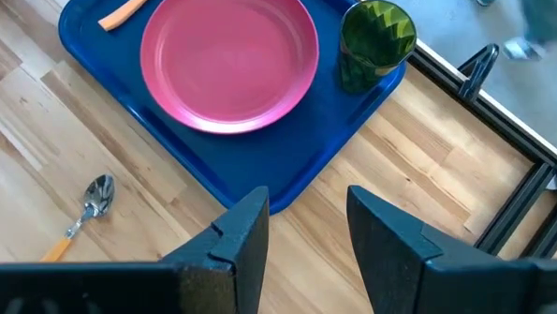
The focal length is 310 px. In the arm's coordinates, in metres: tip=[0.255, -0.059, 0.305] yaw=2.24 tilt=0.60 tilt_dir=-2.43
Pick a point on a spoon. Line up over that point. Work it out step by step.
Spoon: at (99, 193)
Where the gripper would land: (297, 214)
Gap right in the image ≈ -0.269 m
Gap up in the image ≈ 0.027 m
Image right, in the arm's axes = (cos(yaw), sin(yaw)) = (cos(2.24), sin(2.24)) = (-0.620, 0.784)
Image up, in the arm's axes = (-sin(yaw), cos(yaw)) = (-0.784, -0.620)
Move = gap right × image right + gap up × image up = -0.269 × (-0.620, 0.784) + 0.027 × (-0.784, -0.620) = (0.146, -0.228) m
New position = tip + move = (0.255, -0.059) + (0.146, -0.228) = (0.401, -0.287) m
Distance to move = √(0.146² + (-0.228)²) = 0.271 m
Already lined up (within 0.02 m)? 0.271 ≥ 0.02, so no
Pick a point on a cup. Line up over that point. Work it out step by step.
Cup: at (377, 34)
Where the gripper would land: (297, 214)
Gap right in the image ≈ 0.106 m
Gap up in the image ≈ 0.227 m
Image right, in the arm's axes = (cos(yaw), sin(yaw)) = (cos(2.24), sin(2.24)) = (-0.620, 0.784)
Image up, in the arm's axes = (-sin(yaw), cos(yaw)) = (-0.784, -0.620)
Move = gap right × image right + gap up × image up = 0.106 × (-0.620, 0.784) + 0.227 × (-0.784, -0.620) = (-0.244, -0.058) m
New position = tip + move = (0.255, -0.059) + (-0.244, -0.058) = (0.011, -0.117) m
Distance to move = √((-0.244)² + (-0.058)²) = 0.251 m
Already lined up (within 0.02 m)? 0.251 ≥ 0.02, so no
